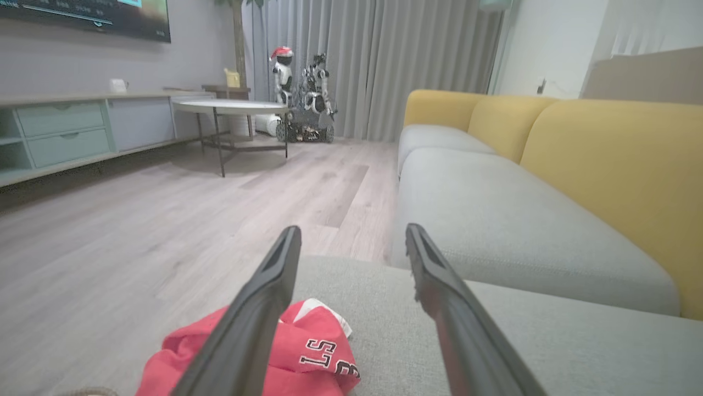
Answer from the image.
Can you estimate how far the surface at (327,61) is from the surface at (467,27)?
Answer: About 1.75 metres.
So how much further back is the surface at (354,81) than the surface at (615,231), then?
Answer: About 2.84 metres further away.
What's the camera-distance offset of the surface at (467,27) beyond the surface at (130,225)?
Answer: Depth difference is 1.90 metres.
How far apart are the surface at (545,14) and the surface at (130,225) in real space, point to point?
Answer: roughly 3.11 metres
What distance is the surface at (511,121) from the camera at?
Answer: 1.61 metres or so.
